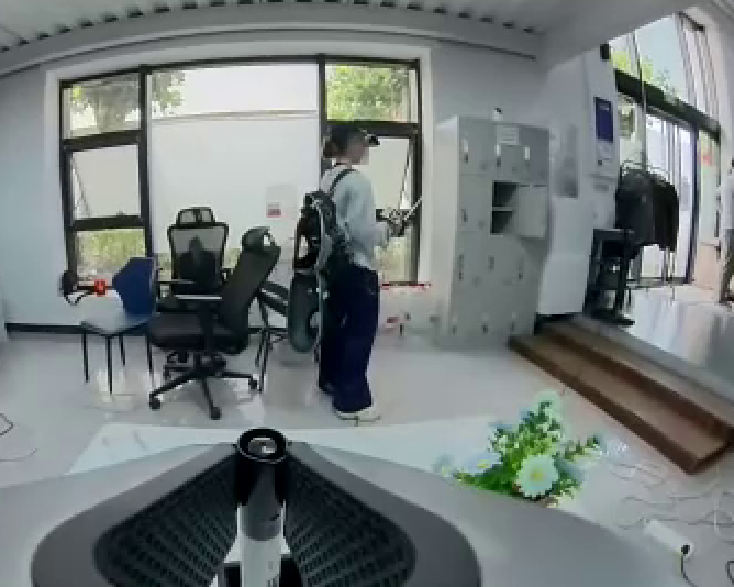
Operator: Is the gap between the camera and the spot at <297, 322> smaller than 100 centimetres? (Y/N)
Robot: N
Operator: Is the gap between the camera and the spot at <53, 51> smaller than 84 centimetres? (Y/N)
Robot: N
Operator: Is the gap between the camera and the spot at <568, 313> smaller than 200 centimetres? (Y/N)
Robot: N
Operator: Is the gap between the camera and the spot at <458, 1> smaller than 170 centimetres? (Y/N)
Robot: N
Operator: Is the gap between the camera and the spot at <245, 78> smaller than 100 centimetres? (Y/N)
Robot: N
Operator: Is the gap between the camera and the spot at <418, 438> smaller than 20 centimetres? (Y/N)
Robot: N
